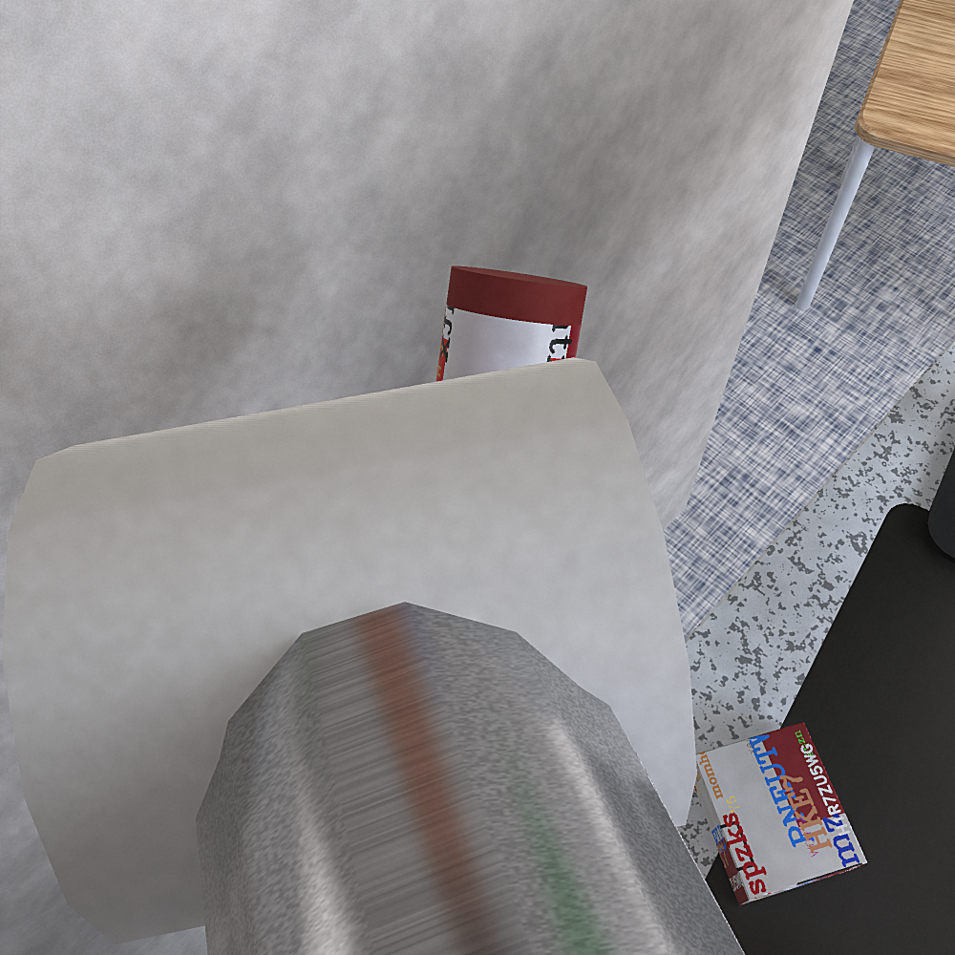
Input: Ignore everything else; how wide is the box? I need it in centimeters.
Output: 7.8 centimetres, roughly.
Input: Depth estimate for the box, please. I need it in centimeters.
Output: Its depth is about 57.5 centimetres.
